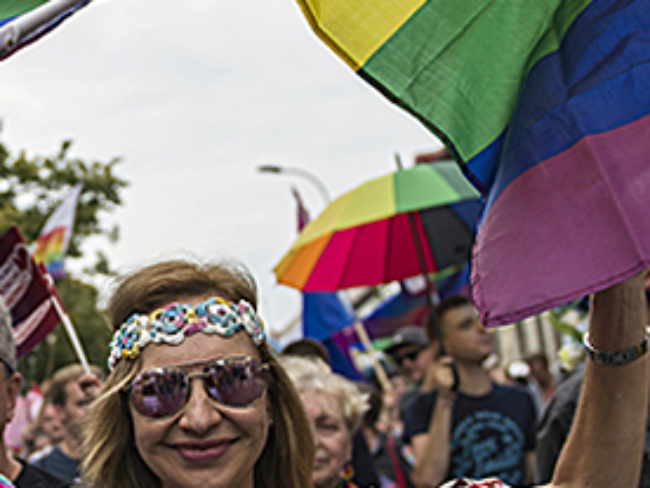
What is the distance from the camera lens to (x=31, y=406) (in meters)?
11.9

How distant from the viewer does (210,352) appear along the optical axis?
251cm

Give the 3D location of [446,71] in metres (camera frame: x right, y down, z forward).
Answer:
(0.20, -0.29, 2.09)

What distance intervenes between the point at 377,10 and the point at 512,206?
41 centimetres

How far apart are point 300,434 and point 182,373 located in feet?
1.19

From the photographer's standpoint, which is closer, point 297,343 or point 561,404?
point 561,404

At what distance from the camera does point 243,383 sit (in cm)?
250

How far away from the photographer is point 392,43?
2.09 metres

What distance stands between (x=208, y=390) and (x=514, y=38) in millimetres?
924

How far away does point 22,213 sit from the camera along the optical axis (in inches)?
714

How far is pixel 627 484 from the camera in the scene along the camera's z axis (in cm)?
228

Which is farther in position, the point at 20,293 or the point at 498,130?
the point at 20,293

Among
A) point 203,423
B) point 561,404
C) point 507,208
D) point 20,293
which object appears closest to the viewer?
point 507,208

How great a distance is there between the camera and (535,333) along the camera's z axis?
148ft

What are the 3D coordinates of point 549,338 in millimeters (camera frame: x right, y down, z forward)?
(8238, 3480, 45622)

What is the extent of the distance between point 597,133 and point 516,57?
0.63 ft

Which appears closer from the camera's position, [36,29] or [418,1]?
[418,1]

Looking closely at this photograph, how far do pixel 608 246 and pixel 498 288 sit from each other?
0.18m

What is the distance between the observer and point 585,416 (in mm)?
2281

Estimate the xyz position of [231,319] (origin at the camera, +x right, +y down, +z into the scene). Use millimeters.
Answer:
(-196, 159, 2557)

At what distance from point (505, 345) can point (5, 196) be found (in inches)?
1486

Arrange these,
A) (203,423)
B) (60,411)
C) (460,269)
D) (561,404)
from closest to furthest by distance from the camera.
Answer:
(203,423)
(561,404)
(60,411)
(460,269)

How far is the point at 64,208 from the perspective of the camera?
342 inches
